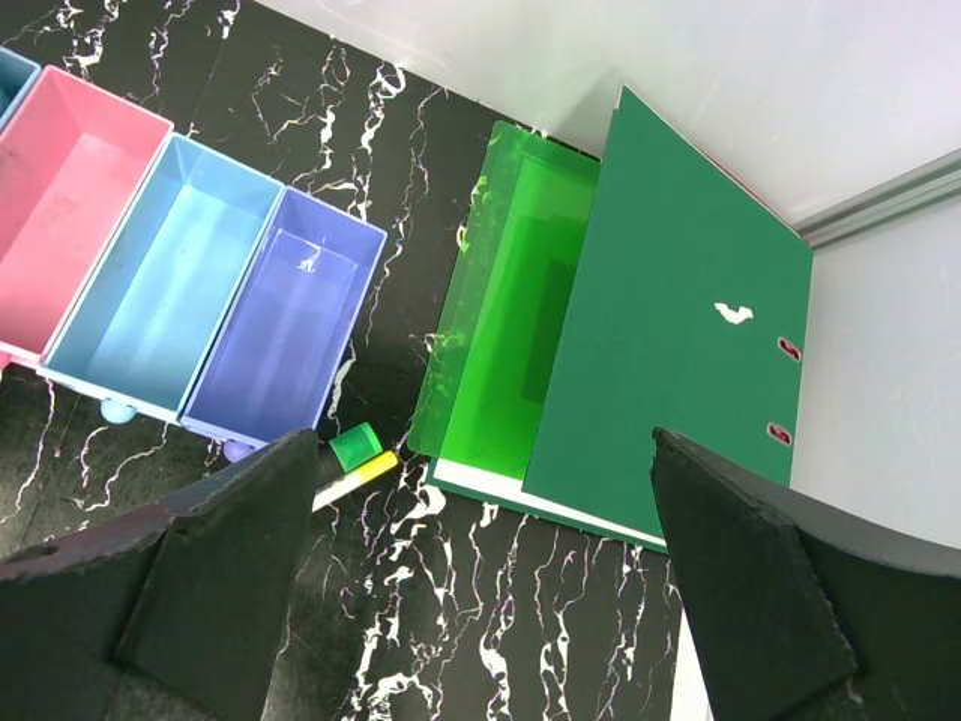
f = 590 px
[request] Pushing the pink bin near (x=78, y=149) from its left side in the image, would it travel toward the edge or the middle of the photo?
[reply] The middle.
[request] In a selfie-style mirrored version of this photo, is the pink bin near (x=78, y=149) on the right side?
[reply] Yes.
